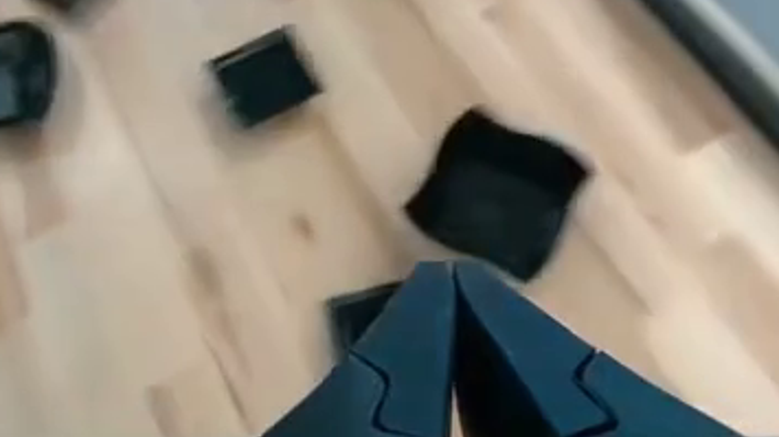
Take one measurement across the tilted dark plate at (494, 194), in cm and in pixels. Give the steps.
Real size ≈ 8.7 cm
Edge pixels: (435, 164), (564, 223)
Apparent size = √((564 − 435)² + (223 − 164)²) = 142 px
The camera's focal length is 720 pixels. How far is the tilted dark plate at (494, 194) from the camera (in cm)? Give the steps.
Distance = focal length × real size ÷ apparent size = 720 × 8.7 ÷ 142 = 44.1 cm
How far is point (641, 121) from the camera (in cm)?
46.2
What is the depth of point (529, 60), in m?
0.488
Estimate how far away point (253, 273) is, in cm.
44.0
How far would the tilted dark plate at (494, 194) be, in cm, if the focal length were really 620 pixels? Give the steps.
Distance = focal length × real size ÷ apparent size = 620 × 8.7 ÷ 142 = 38.0 cm
